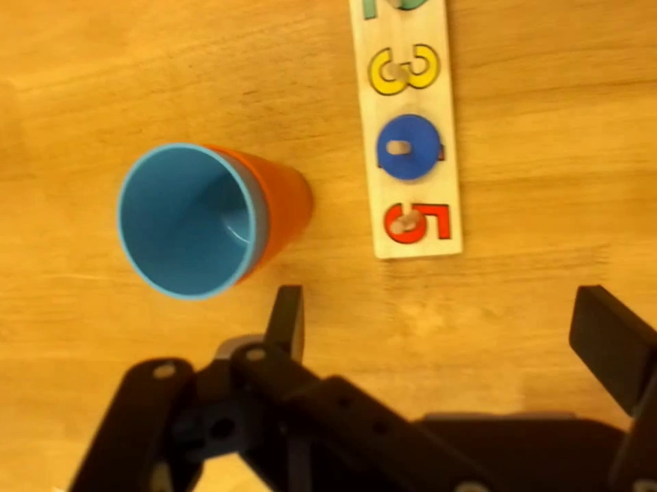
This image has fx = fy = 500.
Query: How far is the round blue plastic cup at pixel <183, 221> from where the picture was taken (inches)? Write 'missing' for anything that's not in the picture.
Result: ~11.9 in.
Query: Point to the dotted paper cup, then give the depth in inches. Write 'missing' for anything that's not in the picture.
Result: missing
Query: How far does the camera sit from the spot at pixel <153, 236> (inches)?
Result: ~11.0 in.
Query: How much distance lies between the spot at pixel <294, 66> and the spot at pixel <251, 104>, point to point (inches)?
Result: ~1.5 in.
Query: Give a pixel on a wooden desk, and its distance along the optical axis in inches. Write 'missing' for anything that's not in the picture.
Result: <562, 157>, 11.1 in
